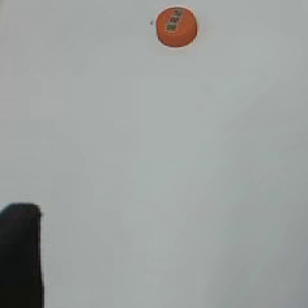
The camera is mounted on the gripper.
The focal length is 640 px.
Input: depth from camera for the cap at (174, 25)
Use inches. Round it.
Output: 18
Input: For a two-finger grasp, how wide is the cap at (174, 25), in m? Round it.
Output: 0.03
